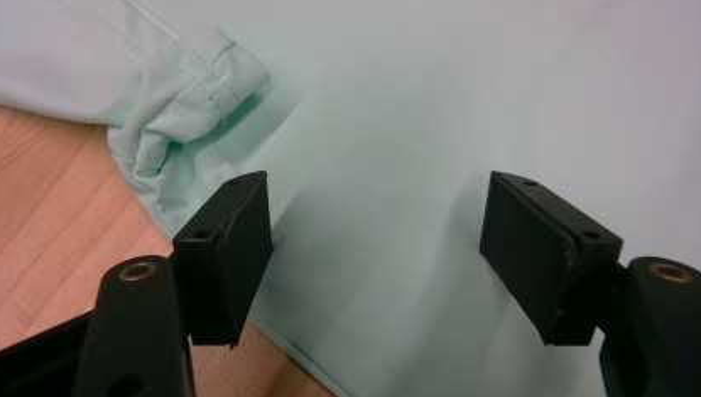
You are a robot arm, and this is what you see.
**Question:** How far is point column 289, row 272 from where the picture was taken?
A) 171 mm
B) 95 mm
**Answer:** B) 95 mm

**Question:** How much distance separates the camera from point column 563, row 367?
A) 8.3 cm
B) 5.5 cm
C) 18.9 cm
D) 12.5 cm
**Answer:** A) 8.3 cm

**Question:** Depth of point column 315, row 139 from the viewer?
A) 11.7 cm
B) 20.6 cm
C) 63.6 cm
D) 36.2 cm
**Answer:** A) 11.7 cm

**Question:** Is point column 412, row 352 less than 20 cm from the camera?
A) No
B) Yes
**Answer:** B) Yes

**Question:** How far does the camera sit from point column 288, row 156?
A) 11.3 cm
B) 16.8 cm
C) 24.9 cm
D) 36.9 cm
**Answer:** A) 11.3 cm

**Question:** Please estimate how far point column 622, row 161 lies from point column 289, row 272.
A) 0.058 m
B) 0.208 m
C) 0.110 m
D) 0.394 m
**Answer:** C) 0.110 m

